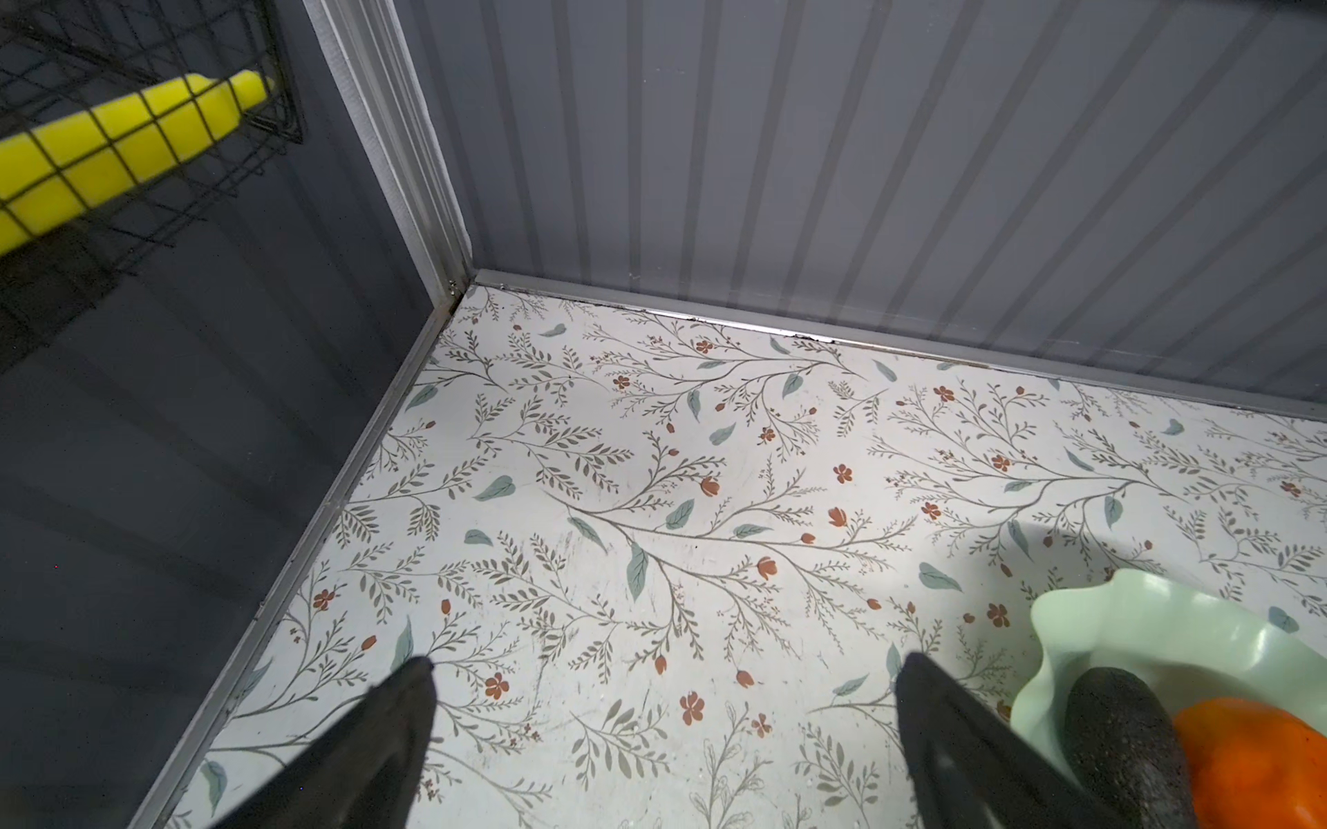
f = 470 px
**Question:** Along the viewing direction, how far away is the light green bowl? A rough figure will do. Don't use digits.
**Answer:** Thirty centimetres.

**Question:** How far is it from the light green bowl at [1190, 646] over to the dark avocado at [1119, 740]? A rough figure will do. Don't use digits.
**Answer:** Ten centimetres.

